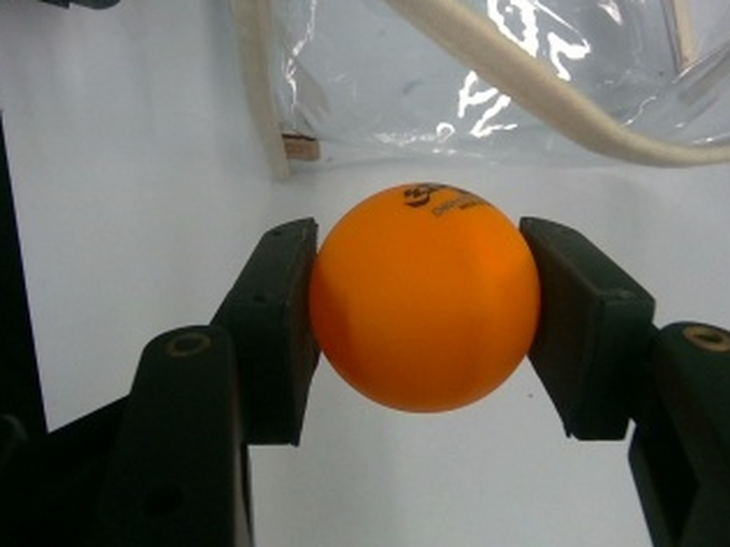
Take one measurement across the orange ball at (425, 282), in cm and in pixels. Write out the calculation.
Physical size ≈ 4.3 cm
Edge pixels: (425, 185), (425, 411)
Size in the image = 411 - 185 = 226 px
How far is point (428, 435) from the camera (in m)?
0.30
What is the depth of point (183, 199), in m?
0.30
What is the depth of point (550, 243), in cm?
9.4
